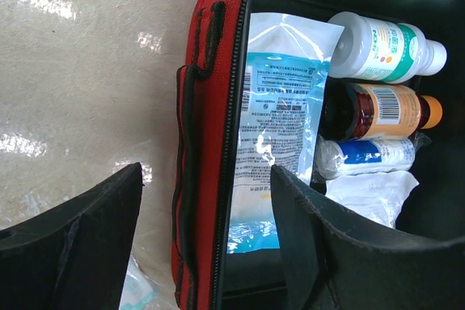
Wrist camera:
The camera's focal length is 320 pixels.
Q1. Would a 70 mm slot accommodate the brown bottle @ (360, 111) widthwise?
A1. yes

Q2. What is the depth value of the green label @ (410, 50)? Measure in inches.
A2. Its depth is about 8.7 in.

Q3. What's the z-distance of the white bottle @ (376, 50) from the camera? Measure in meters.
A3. Approximately 0.209 m.

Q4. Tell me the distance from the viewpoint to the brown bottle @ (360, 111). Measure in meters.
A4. The brown bottle @ (360, 111) sits about 0.216 m away.

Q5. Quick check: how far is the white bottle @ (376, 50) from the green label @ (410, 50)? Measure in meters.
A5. ~0.032 m

